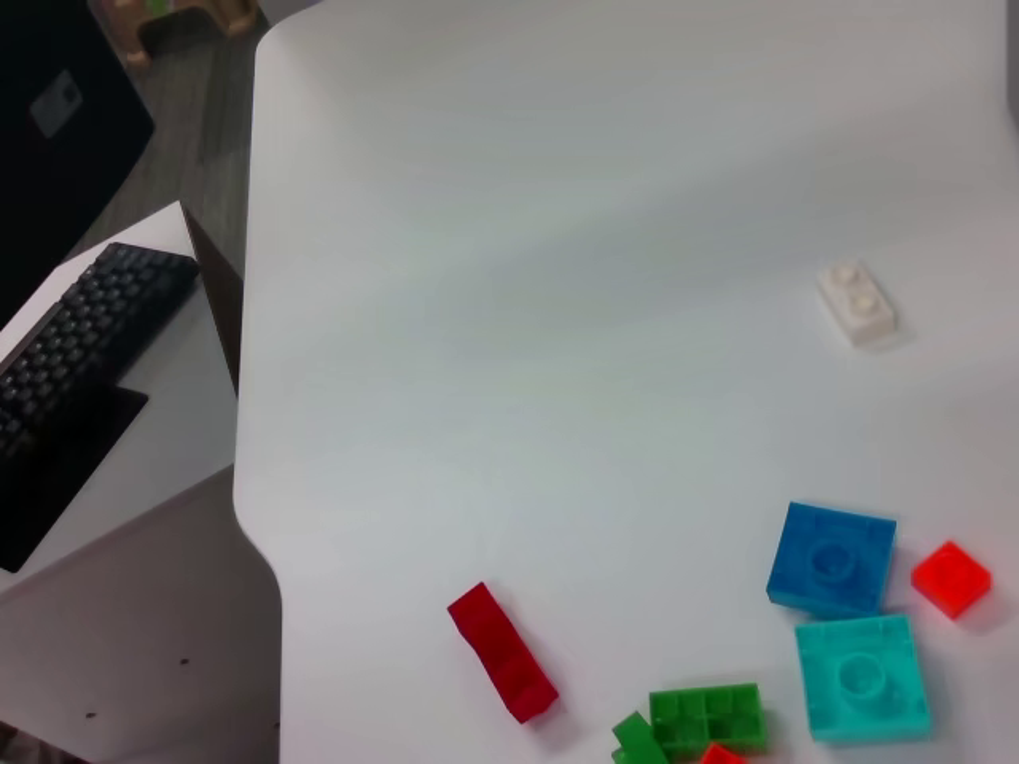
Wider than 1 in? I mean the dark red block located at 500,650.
no
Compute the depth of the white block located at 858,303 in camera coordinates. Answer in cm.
34.6
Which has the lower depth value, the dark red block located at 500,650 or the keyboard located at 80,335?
dark red block
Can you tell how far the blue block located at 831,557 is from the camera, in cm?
29.2
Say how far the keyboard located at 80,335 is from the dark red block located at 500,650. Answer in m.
0.652
